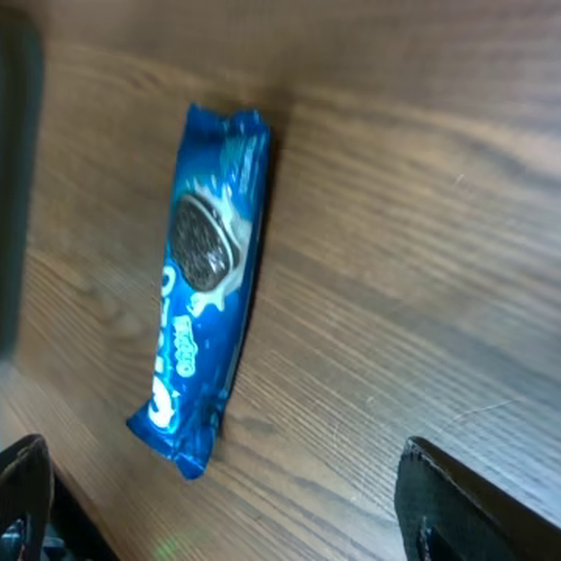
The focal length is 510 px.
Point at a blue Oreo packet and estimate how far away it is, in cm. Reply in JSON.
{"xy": [201, 296], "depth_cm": 24.7}
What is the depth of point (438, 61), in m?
0.183
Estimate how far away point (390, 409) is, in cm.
21.3
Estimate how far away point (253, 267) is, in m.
0.249
